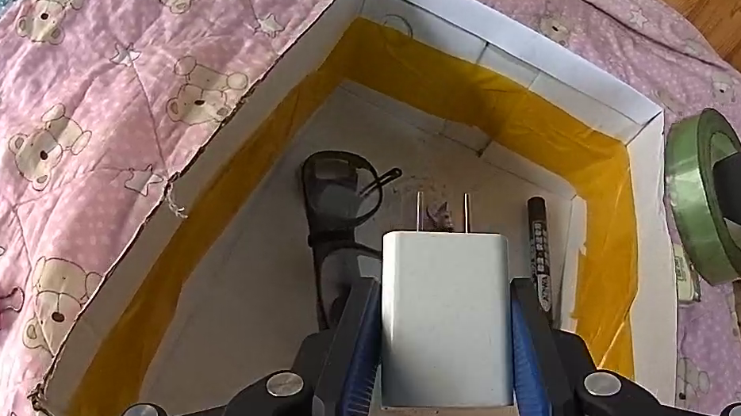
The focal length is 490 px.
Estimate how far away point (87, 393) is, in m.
0.130
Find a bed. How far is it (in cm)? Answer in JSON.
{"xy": [69, 73], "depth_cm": 28.8}
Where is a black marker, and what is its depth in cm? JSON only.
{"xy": [540, 255], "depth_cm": 34.3}
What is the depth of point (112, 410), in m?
0.155
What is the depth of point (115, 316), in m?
0.141
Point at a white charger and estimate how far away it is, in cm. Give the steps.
Position in the image: (445, 318)
Edges: (382, 301), (509, 301)
Span in the image = 509 - 382 = 127 px
Physical span ≈ 2.9 cm
Distance from the camera = focal length × physical span / span in the image = 490 × 2.9 / 127 = 11.2 cm
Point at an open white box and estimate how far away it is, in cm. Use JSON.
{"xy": [504, 61], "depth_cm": 32.4}
